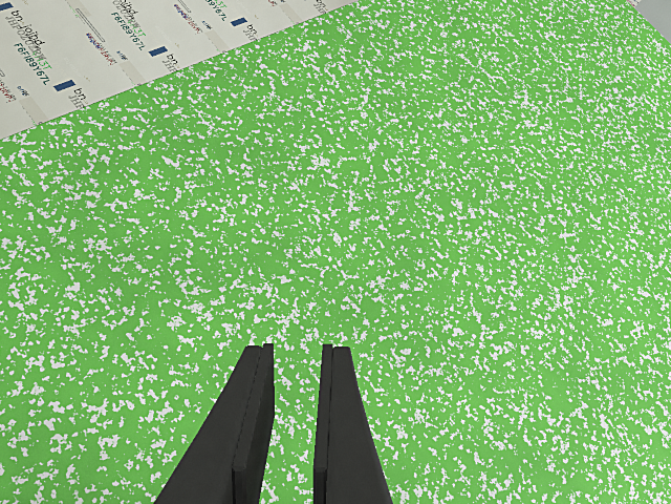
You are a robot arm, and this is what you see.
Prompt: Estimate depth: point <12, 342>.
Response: 50.4 cm.

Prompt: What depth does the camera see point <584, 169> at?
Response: 76.7 cm.

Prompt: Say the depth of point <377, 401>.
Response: 56.9 cm.

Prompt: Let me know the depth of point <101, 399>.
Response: 50.5 cm.

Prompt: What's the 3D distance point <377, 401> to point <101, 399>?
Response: 18.9 cm.

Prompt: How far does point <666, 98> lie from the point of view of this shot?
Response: 87.1 cm.

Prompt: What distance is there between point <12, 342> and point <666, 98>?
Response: 71.2 cm.

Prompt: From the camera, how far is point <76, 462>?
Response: 48.1 cm.

